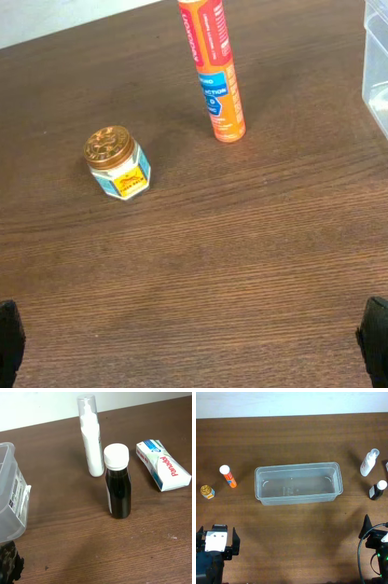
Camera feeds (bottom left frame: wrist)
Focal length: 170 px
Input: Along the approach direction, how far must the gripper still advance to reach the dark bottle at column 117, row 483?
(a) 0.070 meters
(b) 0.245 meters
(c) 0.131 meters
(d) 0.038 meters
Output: c
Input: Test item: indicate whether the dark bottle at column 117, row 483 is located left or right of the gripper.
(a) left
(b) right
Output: b
